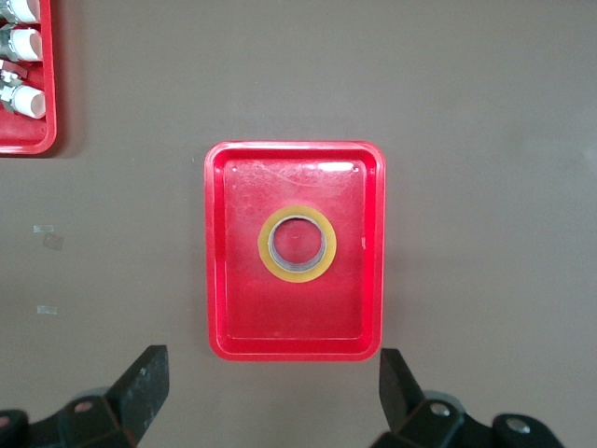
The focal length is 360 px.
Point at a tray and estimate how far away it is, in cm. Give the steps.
Location: (297, 204)
Endpoints: (294, 142), (294, 359)
Span in pixels = 359 - 142 = 217 px
Physical span ~ 32.9 cm
Distance from the camera = focal length * physical span / span in pixels = 360 * 32.9 / 217 = 54.6 cm
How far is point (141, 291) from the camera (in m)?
0.57
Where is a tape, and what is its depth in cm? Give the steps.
Location: (295, 273)
Endpoints: (270, 216), (324, 271)
Span in pixels = sqrt((324 - 270)**2 + (271 - 216)**2) = 77 px
Physical span ~ 11.0 cm
Distance from the camera = focal length * physical span / span in pixels = 360 * 11.0 / 77 = 51.4 cm
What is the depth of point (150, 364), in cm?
13.3
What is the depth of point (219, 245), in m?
0.55
